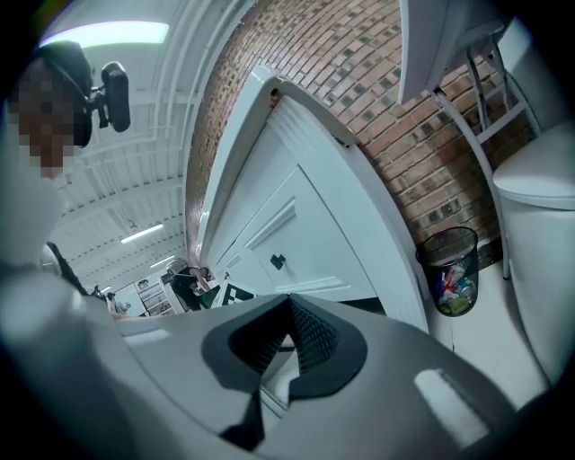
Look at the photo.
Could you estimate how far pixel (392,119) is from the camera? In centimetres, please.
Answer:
36.8
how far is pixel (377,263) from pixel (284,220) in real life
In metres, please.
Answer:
0.156
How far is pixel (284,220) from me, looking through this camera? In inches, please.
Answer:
9.1
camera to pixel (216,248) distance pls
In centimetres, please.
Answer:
56.5
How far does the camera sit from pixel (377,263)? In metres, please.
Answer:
0.152
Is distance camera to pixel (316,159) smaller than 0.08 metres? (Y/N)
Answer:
N
